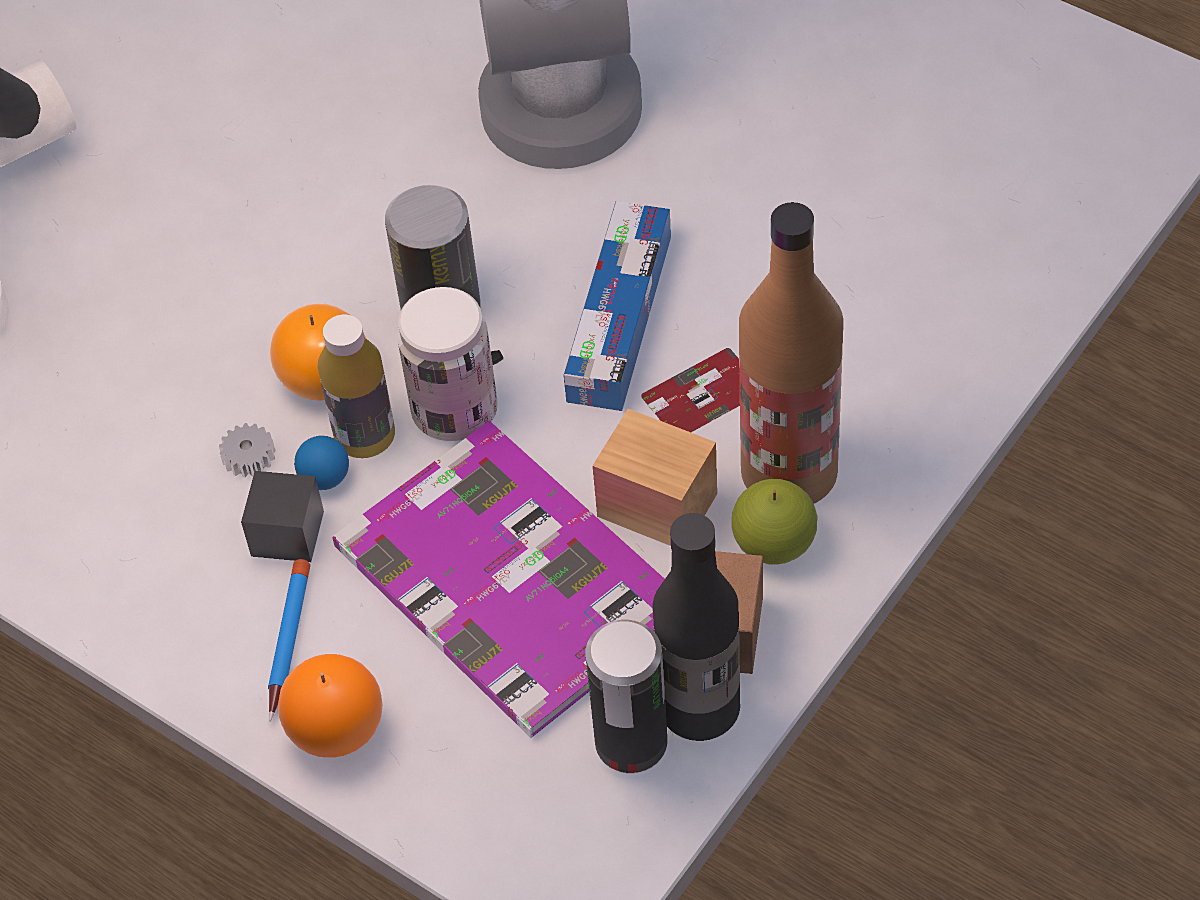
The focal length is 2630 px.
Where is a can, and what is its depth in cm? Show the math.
Location: (430, 242)
Edges: (421, 185), (436, 287)
Size in the image = √((436 − 421)² + (287 − 185)²) = 103 px
Actual size ≈ 8.2 cm
Depth = focal length × actual size ÷ size in the image = 2630 × 8.2 ÷ 103 = 209.4 cm
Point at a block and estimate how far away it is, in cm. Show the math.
Location: (653, 475)
Edges: (634, 531), (675, 427)
Size in the image = √((675 − 634)² + (531 − 427)²) = 112 px
Actual size ≈ 8.9 cm
Depth = focal length × actual size ÷ size in the image = 2630 × 8.9 ÷ 112 = 209.0 cm
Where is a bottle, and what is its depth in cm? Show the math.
Location: (791, 365)
Edges: (739, 350), (841, 354)
Size in the image = √((841 − 739)² + (354 − 350)²) = 102 px
Actual size ≈ 7.4 cm
Depth = focal length × actual size ÷ size in the image = 2630 × 7.4 ÷ 102 = 190.8 cm
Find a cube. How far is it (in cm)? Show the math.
Location: (282, 516)
Edges: (278, 558), (286, 474)
Size in the image = √((286 − 278)² + (558 − 474)²) = 84 px
Actual size ≈ 6.5 cm
Depth = focal length × actual size ÷ size in the image = 2630 × 6.5 ÷ 84 = 203.5 cm
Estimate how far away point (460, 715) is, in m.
1.944
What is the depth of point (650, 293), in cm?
214.2
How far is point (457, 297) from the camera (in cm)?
202.2
